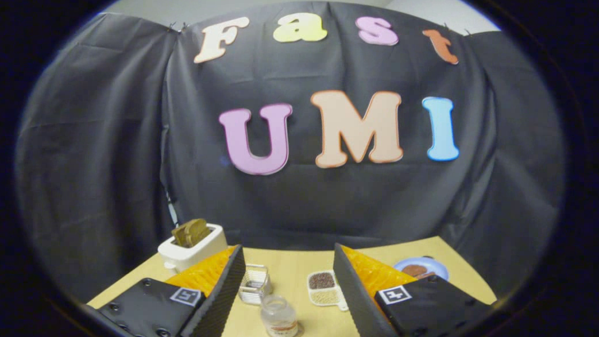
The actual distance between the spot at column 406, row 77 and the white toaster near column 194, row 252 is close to 0.968 m.
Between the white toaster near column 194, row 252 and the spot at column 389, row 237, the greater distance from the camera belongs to the spot at column 389, row 237.
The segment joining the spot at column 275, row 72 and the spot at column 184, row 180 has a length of 0.714 m.
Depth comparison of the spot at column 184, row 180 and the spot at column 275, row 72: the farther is the spot at column 184, row 180.
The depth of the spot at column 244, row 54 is 0.670 m.
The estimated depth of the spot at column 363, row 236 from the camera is 0.694 m.
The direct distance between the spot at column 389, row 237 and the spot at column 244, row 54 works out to 1.098 m.
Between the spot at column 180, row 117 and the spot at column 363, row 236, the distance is 1.045 m.
